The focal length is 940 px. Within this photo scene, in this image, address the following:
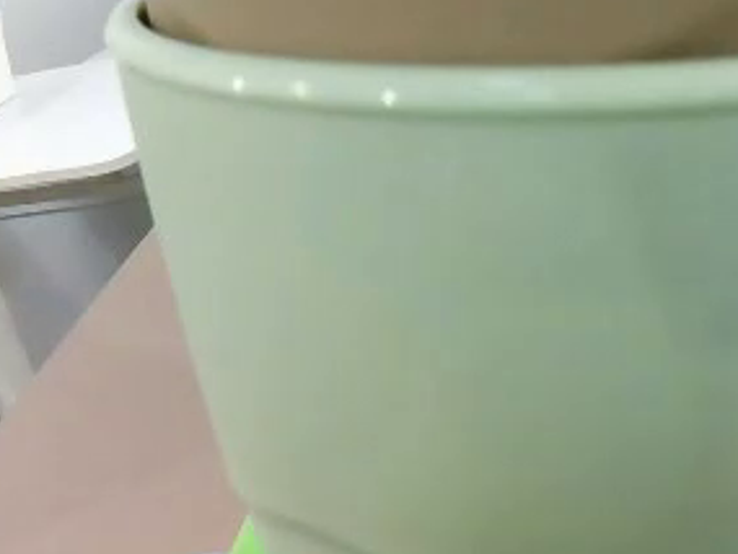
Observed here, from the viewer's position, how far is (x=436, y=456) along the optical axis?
0.07 metres

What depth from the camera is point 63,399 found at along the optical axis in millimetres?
588

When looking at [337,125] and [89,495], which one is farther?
[89,495]

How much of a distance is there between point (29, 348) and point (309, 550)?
7.176ft

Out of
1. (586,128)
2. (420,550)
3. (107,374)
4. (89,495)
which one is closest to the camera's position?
(586,128)

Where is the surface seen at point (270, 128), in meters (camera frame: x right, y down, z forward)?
(-0.006, -0.010, 0.060)

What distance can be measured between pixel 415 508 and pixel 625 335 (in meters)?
0.02

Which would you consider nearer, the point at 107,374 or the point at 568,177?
the point at 568,177

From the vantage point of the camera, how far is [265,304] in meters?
0.07

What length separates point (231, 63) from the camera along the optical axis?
0.201 ft

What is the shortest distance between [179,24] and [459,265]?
0.088 feet

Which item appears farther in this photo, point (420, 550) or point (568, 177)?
point (420, 550)

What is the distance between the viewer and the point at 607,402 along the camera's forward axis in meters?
0.06

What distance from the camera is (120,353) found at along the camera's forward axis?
2.056ft

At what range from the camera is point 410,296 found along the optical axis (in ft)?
0.20

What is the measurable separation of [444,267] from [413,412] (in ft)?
0.04

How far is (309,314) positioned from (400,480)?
1.5cm

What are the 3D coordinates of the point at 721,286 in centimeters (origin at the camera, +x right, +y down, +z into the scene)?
(2.3, 0.1, 5.8)

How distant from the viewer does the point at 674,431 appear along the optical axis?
6.4 centimetres

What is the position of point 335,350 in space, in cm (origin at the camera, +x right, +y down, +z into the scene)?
(-0.2, 0.5, 6.8)

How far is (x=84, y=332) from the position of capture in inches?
26.32

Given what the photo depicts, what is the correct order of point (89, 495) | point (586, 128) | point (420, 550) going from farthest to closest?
point (89, 495)
point (420, 550)
point (586, 128)

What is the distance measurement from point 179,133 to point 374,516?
3.4 centimetres
